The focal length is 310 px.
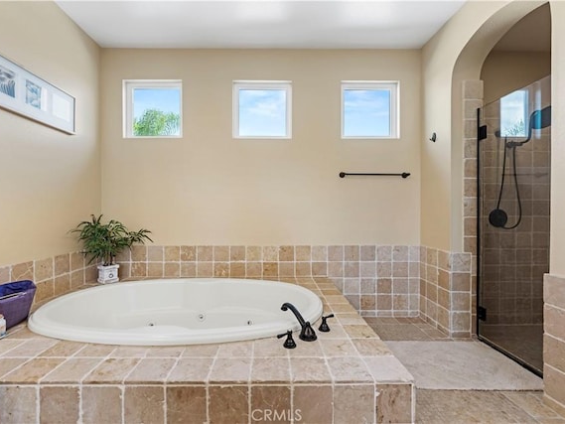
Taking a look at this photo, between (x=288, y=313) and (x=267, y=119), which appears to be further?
(x=267, y=119)

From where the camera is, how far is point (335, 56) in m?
2.74

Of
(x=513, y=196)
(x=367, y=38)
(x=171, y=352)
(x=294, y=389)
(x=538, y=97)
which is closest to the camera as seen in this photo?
(x=294, y=389)

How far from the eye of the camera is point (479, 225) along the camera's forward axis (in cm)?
237

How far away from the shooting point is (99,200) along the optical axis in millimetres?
2618

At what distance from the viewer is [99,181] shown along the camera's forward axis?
2620 millimetres

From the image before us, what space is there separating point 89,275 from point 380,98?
2.94 m

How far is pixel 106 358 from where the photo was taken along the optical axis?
1.20m

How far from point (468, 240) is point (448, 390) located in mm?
1129

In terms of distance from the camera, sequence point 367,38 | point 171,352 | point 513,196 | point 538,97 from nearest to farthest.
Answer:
1. point 171,352
2. point 538,97
3. point 513,196
4. point 367,38

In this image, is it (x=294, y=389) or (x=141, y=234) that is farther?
(x=141, y=234)

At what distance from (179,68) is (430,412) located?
2.97 metres

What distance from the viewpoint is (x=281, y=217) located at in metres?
2.73

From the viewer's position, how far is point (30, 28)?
71.2 inches

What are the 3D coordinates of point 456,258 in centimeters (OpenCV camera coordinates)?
(129, 35, 236)

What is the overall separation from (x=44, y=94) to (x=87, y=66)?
0.68 metres

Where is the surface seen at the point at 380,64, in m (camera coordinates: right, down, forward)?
(0.86, -1.31, 2.77)

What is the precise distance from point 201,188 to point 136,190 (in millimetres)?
562

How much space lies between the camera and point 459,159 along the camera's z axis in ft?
7.78

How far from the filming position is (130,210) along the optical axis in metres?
2.65

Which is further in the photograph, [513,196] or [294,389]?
[513,196]

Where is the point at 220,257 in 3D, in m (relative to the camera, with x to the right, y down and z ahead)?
(-0.54, 0.40, 2.68)

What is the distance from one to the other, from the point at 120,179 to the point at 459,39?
2.86m
